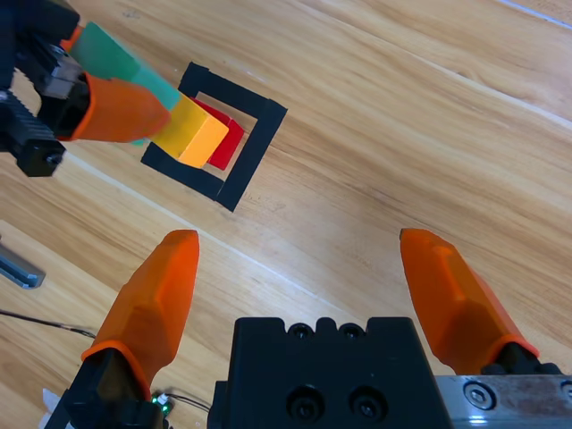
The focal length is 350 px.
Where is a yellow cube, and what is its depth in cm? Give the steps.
Position in the image: (193, 134)
Edges: (173, 156), (206, 111)
Size in pixels = √((206 − 173)² + (156 − 111)²) = 56 px
True size ≈ 3.7 cm
Distance = focal length × true size / size in pixels = 350 × 3.7 / 56 = 23.1 cm
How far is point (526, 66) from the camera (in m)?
0.277
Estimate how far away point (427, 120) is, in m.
0.288
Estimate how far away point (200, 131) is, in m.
0.235
